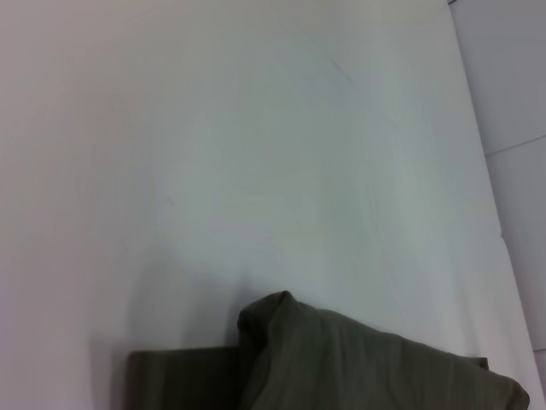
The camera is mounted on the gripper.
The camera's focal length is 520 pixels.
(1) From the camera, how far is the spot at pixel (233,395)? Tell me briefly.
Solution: I'd say 25.1 cm.
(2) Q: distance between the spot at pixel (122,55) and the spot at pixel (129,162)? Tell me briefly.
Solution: Close to 6.0 cm.
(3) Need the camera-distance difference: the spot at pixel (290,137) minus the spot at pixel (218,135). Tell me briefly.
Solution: 7.4 cm, approximately.
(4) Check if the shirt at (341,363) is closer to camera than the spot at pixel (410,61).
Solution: Yep.
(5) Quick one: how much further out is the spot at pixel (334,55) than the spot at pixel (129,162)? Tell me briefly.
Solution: It's 26.4 cm deeper.
